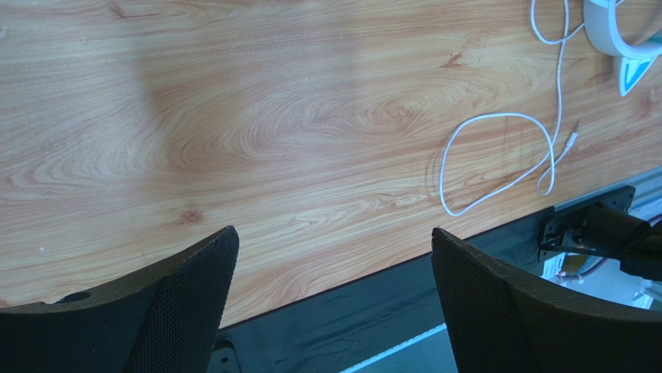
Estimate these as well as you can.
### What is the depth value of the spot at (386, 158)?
roughly 31.3 centimetres

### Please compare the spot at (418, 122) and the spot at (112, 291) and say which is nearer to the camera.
the spot at (112, 291)

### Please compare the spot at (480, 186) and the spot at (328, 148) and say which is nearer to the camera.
the spot at (328, 148)

